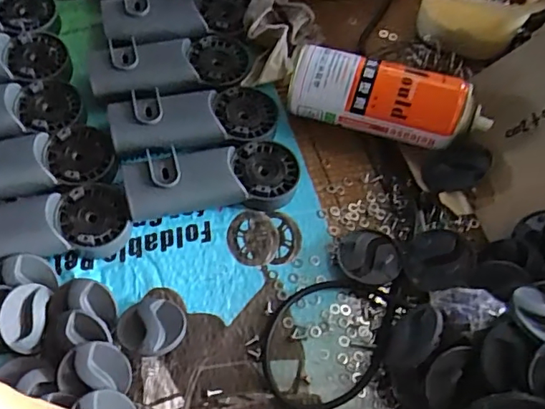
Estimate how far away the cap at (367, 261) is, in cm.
47.8
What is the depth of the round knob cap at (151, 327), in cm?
44.0
